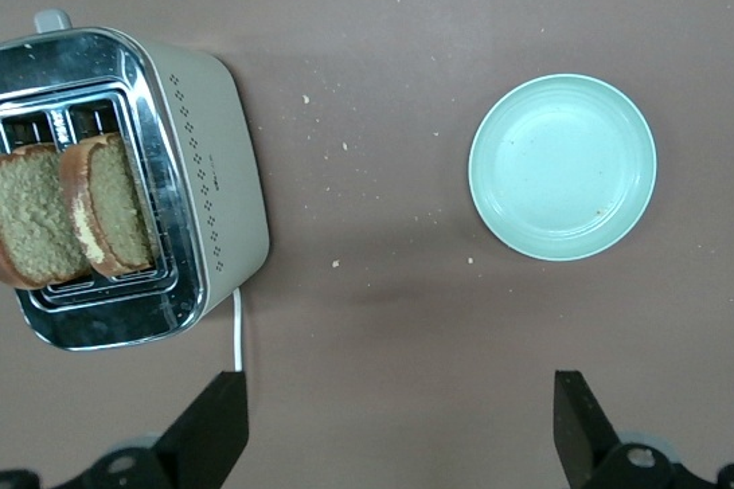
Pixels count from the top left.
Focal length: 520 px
If the camera wanted to lean toward the plate @ (562, 157), which way would it lean, left or right?
right
Which side of centre would the toaster appear on in a copy of this photo wrongly mirrored left-to-right twice, left or right?
left
